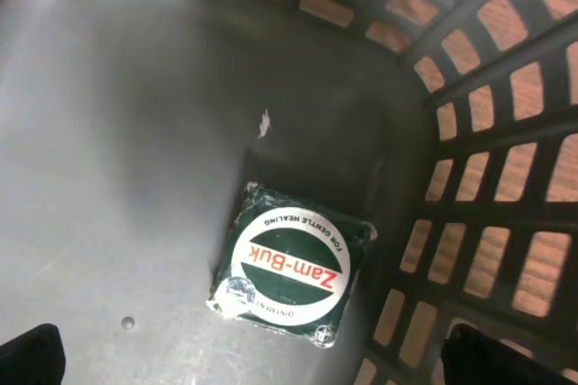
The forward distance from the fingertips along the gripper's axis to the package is 83 millimeters.
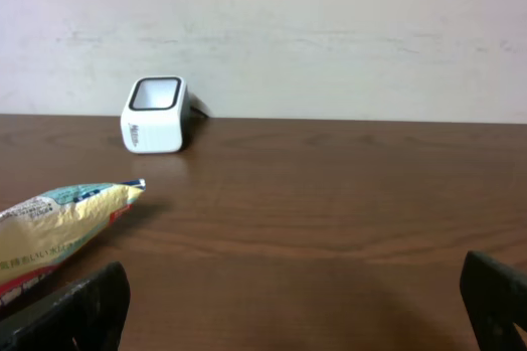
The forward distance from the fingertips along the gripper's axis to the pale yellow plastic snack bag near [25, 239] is 131 millimeters.
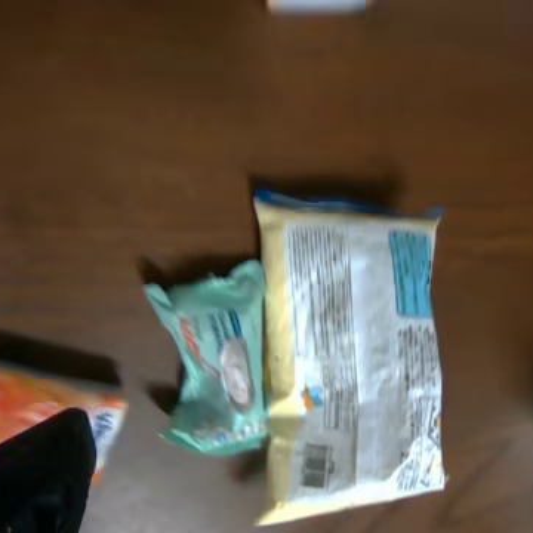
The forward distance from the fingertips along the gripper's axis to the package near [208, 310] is 169 millimeters.
